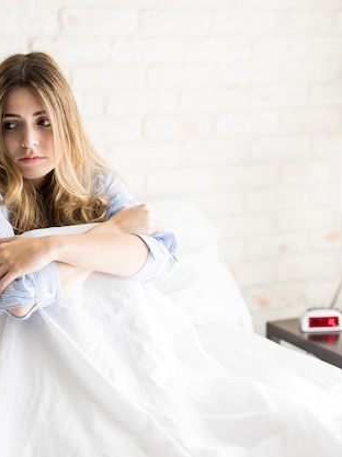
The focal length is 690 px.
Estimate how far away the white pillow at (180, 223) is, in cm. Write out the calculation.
Opposite edges: (150, 202), (216, 247)
Real span ~ 26.3 cm
Span in the image = sqrt((216 - 150)**2 + (247 - 202)**2) = 80 px
Depth = focal length * real span / span in the image = 690 * 26.3 / 80 = 226.8 cm
